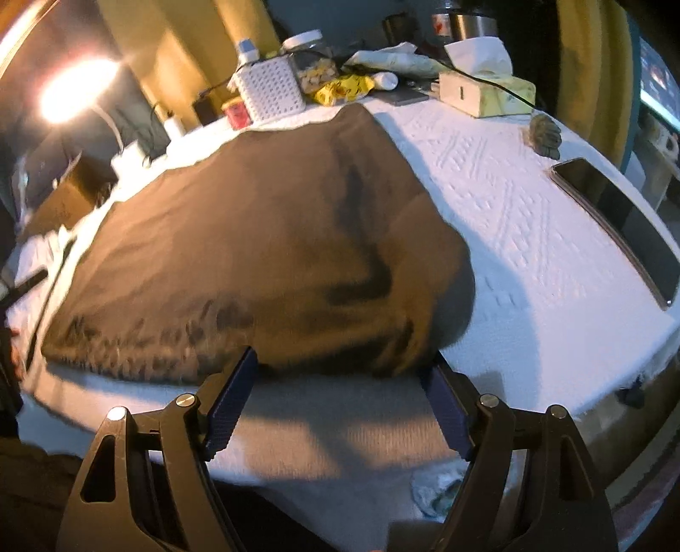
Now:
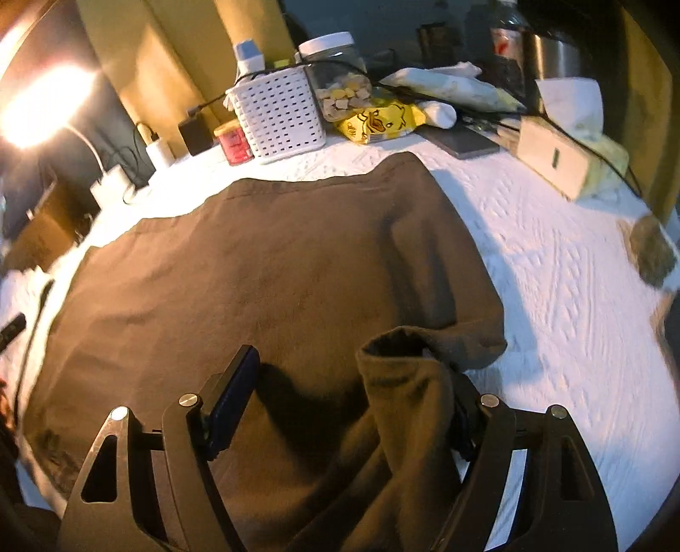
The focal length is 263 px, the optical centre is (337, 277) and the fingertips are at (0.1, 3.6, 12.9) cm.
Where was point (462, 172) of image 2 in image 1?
[395, 112]
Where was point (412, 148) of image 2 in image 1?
[363, 103]
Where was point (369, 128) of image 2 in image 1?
[334, 94]
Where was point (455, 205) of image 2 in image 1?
[387, 129]
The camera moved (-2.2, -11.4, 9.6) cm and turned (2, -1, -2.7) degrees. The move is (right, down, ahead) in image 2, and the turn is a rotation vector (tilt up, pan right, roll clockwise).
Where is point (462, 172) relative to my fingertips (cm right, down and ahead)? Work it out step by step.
Match in image 1: (395, 112)
Lens distortion: noticeable, but triangulation still works here
With the camera's turn undone = (395, 112) rotated by (-2, 1, 2.7) degrees = (406, 127)
Disparity in x = 406 − 462 = -56 px
Pixels from centre = 406 − 337 = 69 px
Depth = (focal length × move right − pixels from centre × move ahead) / disparity = (263 × (-2.2) − 69 × 9.6) / (-56) = (-578.6 − 662.4) / (-56) = -1241 / (-56) = 22.2 cm
Right of the camera ≈ 12.2 cm
Down from the camera ≈ -10.3 cm
Offset = (right, down, depth) − fingertips = (12.2, -10.3, 22.2) − (0.1, 3.6, 12.9) = (12.1, -13.9, 9.3) cm
Between the fingers? no
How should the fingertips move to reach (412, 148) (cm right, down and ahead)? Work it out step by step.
Match in image 1: (363, 103)
Lens distortion: noticeable, but triangulation still works here
With the camera's turn undone = (363, 103) rotated by (-2, 1, 2.7) degrees = (375, 117)
Disparity in x = 375 − 412 = -37 px
Pixels from centre = 375 − 337 = 38 px
Depth = (focal length × move right − pixels from centre × move ahead) / disparity = (263 × (-2.2) − 38 × 9.6) / (-37) = (-578.6 − 364.8) / (-37) = -943.4 / (-37) = 25.5 cm
Right of the camera ≈ 8.1 cm
Down from the camera ≈ -14.1 cm
Offset = (right, down, depth) − fingertips = (8.1, -14.1, 25.5) − (0.1, 3.6, 12.9) = (8.0, -17.7, 12.6) cm
Between the fingers? no
